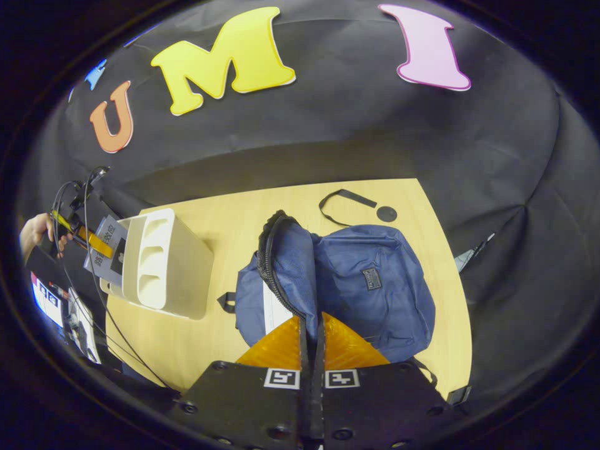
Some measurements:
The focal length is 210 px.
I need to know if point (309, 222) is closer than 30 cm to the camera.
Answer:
No.
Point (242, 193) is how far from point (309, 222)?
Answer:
About 0.286 m.
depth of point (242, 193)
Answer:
Estimated at 0.689 m.
